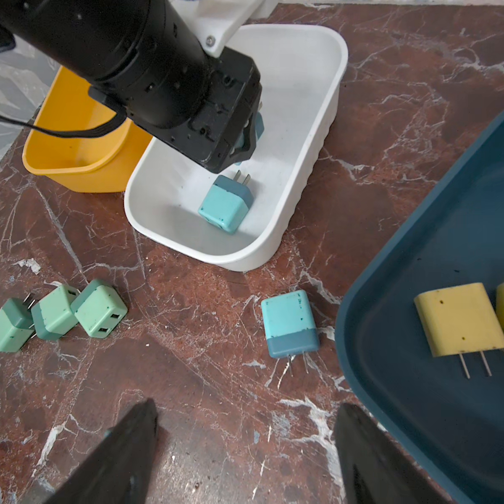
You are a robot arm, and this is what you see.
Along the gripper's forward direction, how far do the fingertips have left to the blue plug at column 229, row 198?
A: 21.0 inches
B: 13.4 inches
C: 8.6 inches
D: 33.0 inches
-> C
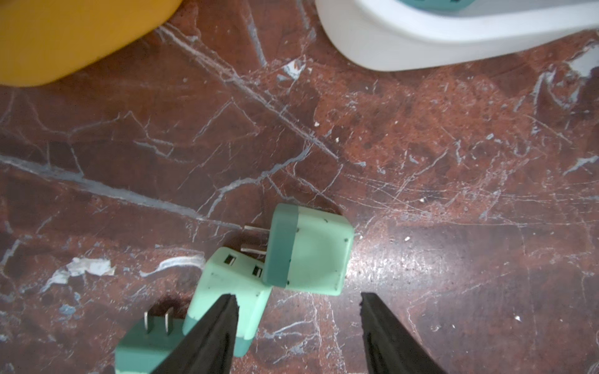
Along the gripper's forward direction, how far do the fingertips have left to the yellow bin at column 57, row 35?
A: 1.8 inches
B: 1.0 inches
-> A
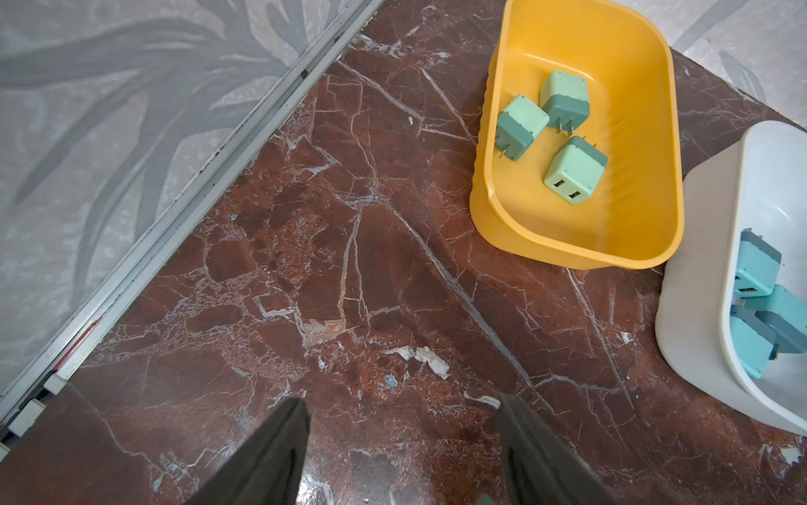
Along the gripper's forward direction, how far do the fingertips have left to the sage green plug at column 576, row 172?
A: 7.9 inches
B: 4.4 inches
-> A
